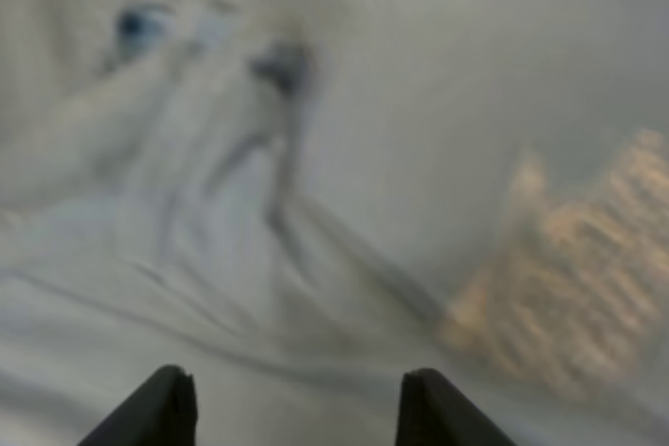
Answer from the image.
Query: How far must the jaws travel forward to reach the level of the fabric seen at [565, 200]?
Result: That'd be 90 millimeters.
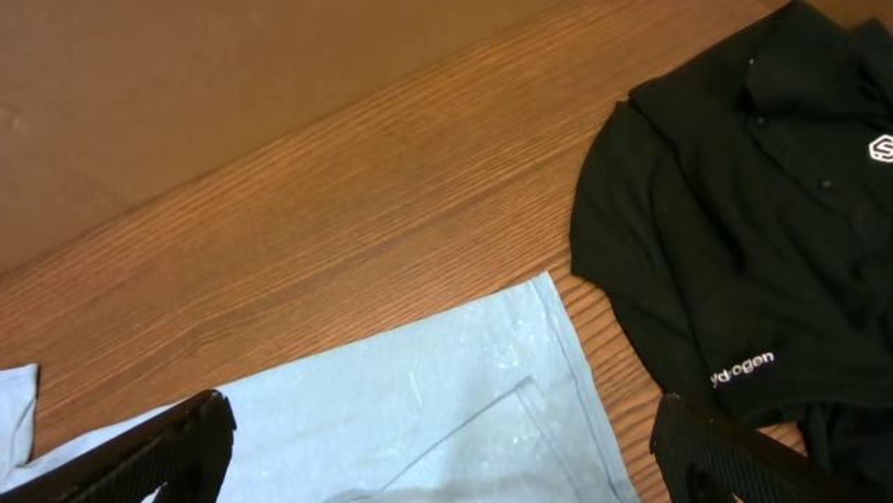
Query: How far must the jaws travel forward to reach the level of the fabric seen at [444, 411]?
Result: That'd be 184 millimeters.
